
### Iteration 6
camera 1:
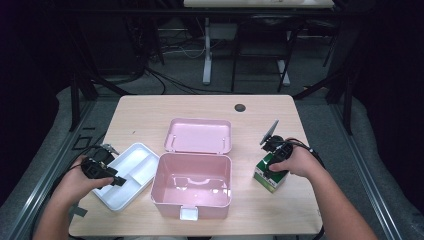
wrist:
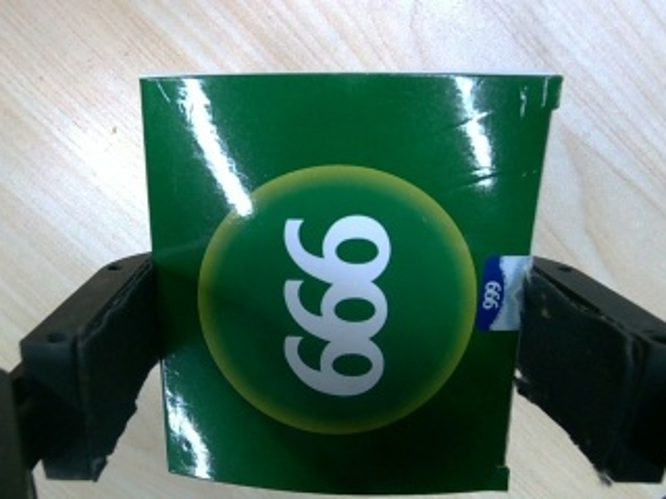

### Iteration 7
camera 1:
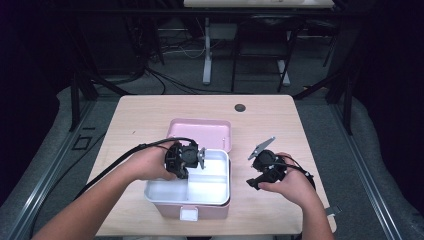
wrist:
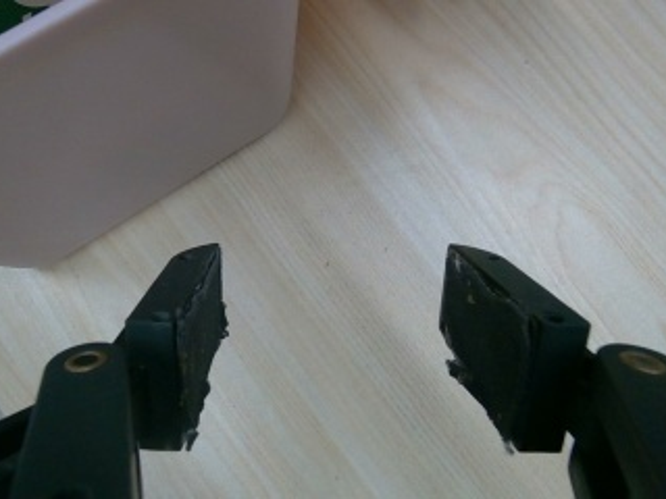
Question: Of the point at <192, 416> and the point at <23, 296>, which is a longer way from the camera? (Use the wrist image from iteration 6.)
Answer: point at <23, 296>

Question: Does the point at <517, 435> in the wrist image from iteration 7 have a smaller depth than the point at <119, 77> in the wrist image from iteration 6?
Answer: Yes.

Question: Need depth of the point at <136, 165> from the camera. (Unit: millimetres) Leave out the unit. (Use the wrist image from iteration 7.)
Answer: 150

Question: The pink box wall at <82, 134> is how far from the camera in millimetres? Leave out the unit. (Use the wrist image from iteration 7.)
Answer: 113

